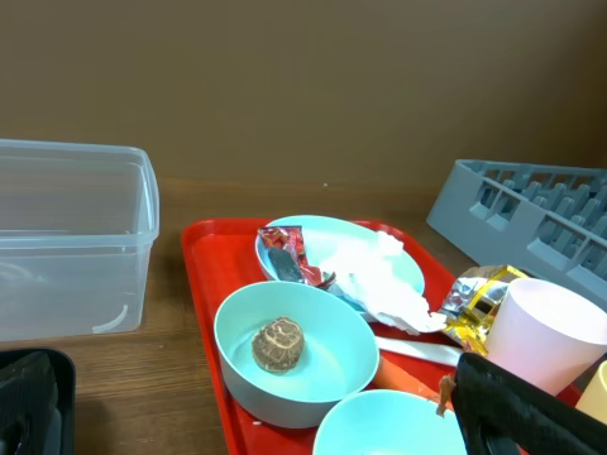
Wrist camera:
An arm moving in from the image's right side grabs the first object it reaches horizontally. Which is it, the yellow snack wrapper or the white tissue?
Options: the white tissue | the yellow snack wrapper
the yellow snack wrapper
With left and right reversed by mistake, which of the yellow snack wrapper or the white tissue would be picked as 'the one on the left'?
Options: the yellow snack wrapper | the white tissue
the yellow snack wrapper
